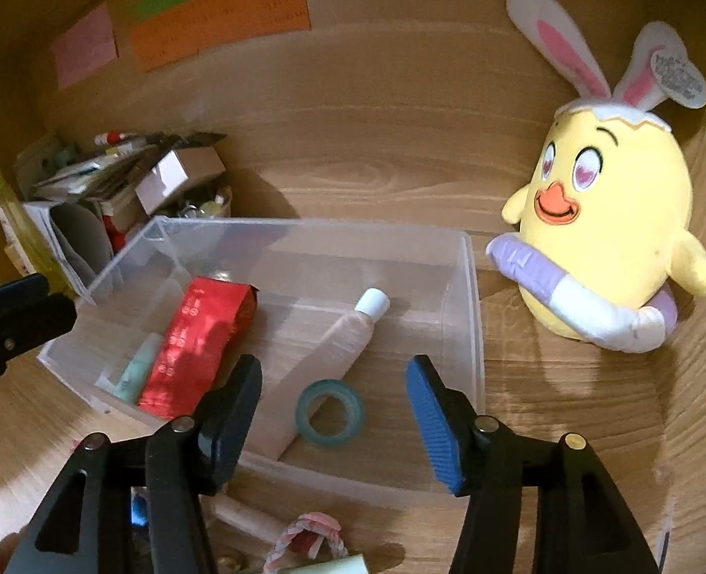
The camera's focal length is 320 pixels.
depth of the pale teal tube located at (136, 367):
7.7 inches.
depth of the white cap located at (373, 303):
9.1 inches.
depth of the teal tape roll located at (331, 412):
7.5 inches.
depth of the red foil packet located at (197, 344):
8.3 inches.
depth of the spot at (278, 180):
12.6 inches.
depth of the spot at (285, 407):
7.2 inches.
